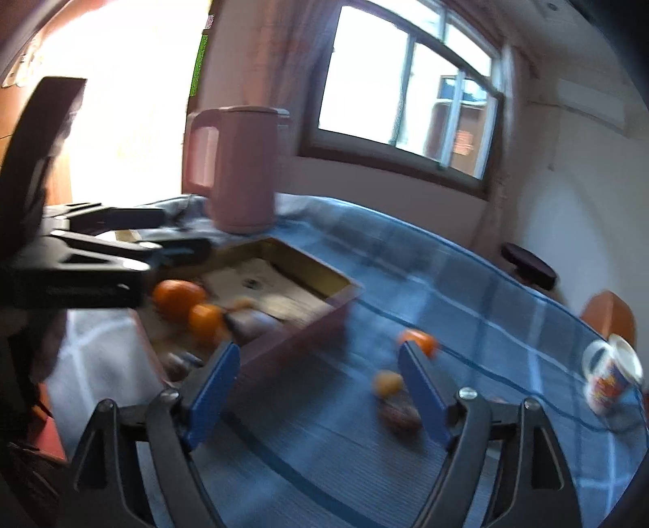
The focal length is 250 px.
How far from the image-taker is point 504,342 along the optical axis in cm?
26.8

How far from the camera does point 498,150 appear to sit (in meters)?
1.588

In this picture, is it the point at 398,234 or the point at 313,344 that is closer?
the point at 313,344

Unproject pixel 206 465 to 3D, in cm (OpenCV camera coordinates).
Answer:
(-7.2, 12.1, 11.5)

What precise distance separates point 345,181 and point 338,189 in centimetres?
6.1

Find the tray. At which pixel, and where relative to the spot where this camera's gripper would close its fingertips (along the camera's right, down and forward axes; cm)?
(308, 337), offset (-0.8, 1.3, 7.3)

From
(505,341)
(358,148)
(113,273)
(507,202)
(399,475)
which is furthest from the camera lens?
(507,202)

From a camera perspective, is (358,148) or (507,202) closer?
(358,148)

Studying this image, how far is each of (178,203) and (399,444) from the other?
0.538 metres

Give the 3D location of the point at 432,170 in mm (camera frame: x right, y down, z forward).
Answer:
(819, -758, 1503)

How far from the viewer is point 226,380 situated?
92mm

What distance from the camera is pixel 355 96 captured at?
43.30 inches

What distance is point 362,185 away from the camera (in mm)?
1329

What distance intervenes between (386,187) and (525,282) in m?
1.401

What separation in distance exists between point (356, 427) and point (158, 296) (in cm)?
19.9

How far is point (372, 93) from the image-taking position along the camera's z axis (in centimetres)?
111.9

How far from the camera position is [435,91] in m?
1.226

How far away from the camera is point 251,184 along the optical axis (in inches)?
15.55
